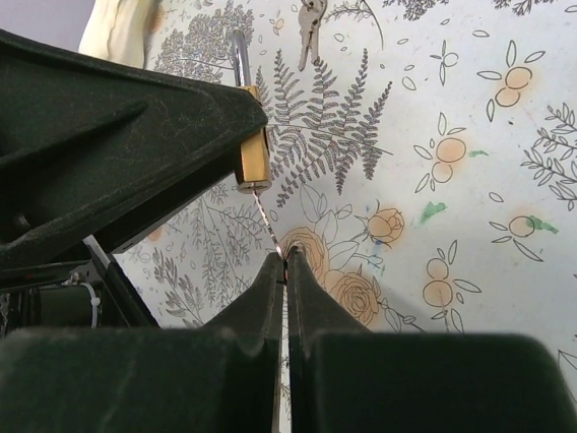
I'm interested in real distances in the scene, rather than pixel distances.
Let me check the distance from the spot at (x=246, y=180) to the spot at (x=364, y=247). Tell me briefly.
0.088 m or so.
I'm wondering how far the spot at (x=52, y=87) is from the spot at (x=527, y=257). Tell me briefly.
Straight line: 0.166 m.
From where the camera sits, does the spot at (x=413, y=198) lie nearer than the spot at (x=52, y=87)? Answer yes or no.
No
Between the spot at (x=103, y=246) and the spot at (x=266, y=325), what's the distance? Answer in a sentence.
The distance is about 0.101 m.
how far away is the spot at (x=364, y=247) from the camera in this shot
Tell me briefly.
0.193 m, roughly.
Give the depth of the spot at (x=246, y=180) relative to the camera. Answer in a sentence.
It's about 0.125 m away.
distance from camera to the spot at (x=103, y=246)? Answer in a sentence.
It's about 0.156 m away.
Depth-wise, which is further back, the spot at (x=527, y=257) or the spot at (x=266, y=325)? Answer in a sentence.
The spot at (x=527, y=257) is the farther one.
